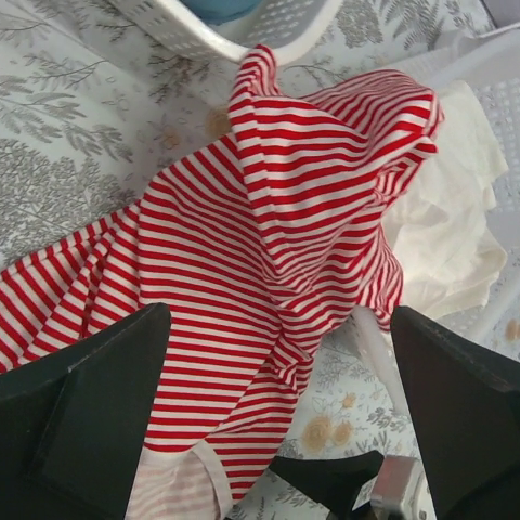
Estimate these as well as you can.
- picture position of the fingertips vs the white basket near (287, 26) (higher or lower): lower
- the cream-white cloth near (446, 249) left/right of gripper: right
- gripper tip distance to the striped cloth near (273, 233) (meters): 0.112
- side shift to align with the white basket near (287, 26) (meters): 0.003 to the right
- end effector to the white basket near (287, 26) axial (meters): 0.250
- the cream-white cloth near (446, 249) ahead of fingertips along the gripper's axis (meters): 0.227
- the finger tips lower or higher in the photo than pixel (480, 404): higher
